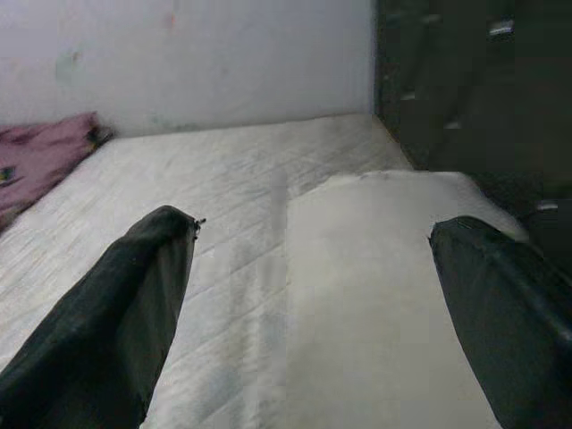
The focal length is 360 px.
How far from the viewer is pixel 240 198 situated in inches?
35.43

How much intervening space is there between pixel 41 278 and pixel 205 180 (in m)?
0.450

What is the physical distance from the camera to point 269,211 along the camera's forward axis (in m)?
0.834

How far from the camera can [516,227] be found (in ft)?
1.423

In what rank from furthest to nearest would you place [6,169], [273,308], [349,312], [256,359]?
[6,169] → [273,308] → [256,359] → [349,312]

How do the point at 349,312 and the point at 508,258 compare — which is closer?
the point at 508,258

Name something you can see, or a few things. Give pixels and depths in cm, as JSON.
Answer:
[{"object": "pillow", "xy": [375, 285], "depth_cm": 37.8}]

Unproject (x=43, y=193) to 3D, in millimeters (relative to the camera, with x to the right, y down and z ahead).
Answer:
(-718, -48, 1043)

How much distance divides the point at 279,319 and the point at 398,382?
0.954 ft

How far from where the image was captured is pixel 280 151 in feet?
3.721

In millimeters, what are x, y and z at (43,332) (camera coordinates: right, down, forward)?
(-38, 19, 56)

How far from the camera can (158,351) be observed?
77 mm

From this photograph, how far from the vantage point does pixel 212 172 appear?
1.055 m

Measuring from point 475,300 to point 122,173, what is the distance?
3.862 ft

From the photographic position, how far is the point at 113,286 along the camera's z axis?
0.062m

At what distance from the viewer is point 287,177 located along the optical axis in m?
0.975

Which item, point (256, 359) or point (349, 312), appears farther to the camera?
point (256, 359)

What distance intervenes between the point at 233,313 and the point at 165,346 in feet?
1.705
